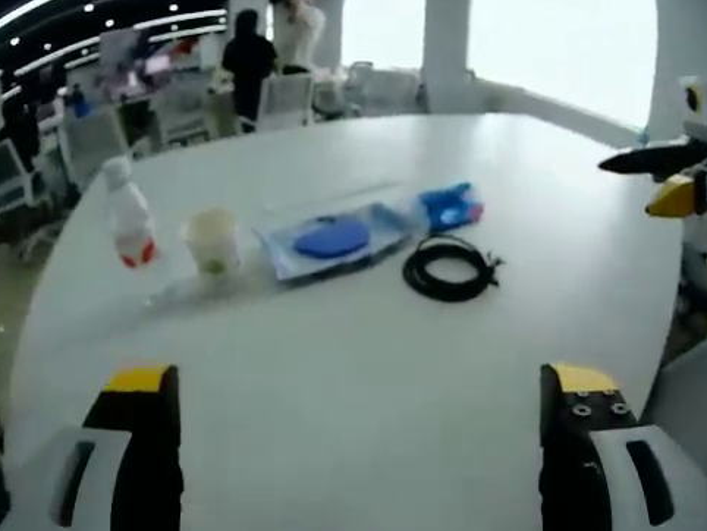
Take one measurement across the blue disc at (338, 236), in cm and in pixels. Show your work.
Actual span ≈ 10.8 cm
Edges: (292, 244), (369, 231)
Span in the image = √((369 - 292)² + (244 - 231)²) = 78 px
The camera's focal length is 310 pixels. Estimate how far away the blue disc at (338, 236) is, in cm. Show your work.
Depth = focal length · actual span / span in the image = 310 · 10.8 / 78 = 42.9 cm
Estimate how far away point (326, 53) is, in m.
4.366
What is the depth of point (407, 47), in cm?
302.5
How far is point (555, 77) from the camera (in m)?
1.775
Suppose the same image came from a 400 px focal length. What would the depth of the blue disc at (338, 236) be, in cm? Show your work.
Depth = focal length · actual span / span in the image = 400 · 10.8 / 78 = 55.4 cm
